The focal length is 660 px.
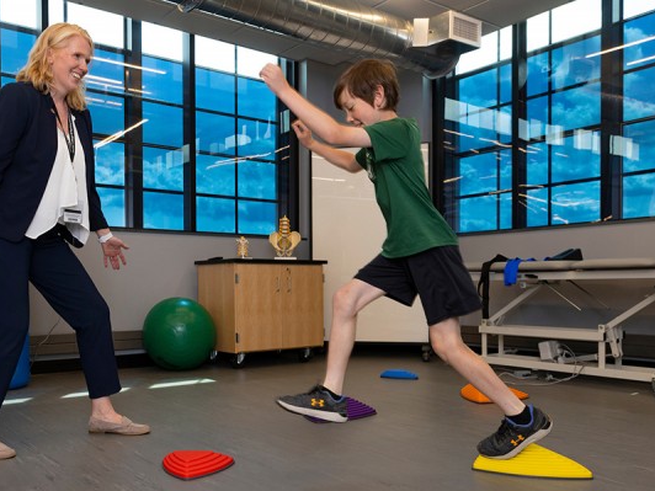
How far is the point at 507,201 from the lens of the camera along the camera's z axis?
558 cm

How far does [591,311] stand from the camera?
488 cm

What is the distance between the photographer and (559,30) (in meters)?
5.34

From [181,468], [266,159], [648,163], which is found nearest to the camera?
[181,468]

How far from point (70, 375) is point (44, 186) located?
2.54 metres

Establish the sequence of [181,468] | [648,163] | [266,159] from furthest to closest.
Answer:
[266,159] > [648,163] > [181,468]

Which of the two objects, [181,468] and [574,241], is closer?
[181,468]

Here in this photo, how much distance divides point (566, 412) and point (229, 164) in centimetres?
354

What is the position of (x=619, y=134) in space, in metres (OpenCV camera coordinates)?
(2.11, -0.80, 4.90)

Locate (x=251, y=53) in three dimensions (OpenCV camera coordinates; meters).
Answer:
(-0.69, -1.74, 5.94)

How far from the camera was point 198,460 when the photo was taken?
2.05 meters

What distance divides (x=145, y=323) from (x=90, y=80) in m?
1.92

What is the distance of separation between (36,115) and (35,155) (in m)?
0.15

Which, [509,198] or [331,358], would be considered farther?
[509,198]

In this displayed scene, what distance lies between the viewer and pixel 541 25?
5.47m

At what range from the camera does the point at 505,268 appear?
14.3ft

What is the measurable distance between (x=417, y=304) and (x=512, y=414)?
142 inches

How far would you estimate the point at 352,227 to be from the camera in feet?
19.1

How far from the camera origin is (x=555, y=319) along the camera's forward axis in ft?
16.7

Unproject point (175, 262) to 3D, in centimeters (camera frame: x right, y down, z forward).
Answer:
(-122, 14, 521)

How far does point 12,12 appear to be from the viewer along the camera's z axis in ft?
15.3

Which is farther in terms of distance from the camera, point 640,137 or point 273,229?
point 273,229

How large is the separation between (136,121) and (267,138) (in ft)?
4.26
